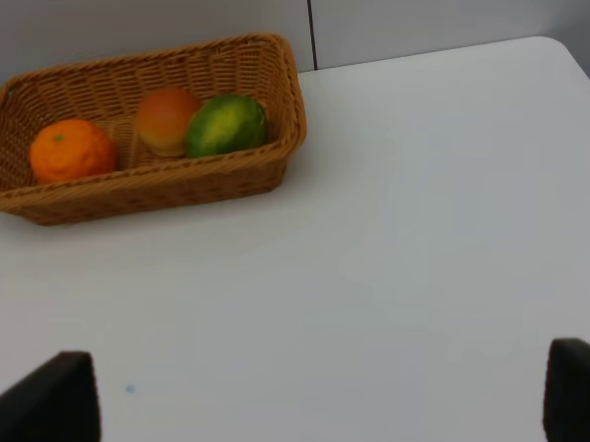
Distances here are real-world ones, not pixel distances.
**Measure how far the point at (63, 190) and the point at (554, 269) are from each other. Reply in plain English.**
About 38.3 cm, straight-line.

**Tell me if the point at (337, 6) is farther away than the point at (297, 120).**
yes

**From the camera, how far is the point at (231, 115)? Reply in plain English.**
That's 50.5 cm.

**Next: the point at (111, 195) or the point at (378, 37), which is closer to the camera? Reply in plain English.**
The point at (111, 195) is nearer the lens.

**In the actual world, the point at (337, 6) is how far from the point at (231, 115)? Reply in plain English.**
Best guess: 19.6 cm.

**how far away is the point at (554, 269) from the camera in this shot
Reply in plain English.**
Looks like 44.6 cm.

